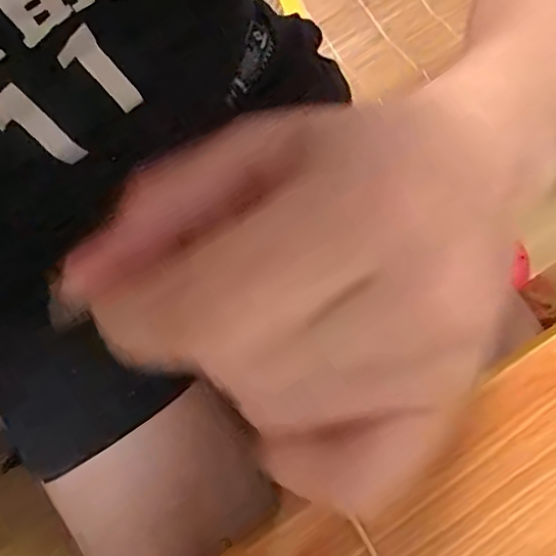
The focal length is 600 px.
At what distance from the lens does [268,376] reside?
0.128m

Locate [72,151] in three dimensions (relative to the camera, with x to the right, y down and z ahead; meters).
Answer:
(-0.136, -0.083, 0.388)

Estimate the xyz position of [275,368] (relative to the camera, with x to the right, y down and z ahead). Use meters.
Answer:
(-0.001, 0.018, 0.125)

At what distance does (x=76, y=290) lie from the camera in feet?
0.455

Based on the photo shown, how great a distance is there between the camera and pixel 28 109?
359 millimetres

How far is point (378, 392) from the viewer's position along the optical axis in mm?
135

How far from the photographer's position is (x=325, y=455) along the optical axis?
145mm

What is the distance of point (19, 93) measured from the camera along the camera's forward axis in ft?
1.127

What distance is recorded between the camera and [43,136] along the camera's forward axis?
1.233 ft

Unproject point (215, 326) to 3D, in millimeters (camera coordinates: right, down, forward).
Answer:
(-12, 9, 114)

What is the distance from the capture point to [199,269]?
114 millimetres

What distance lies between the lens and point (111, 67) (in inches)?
14.84
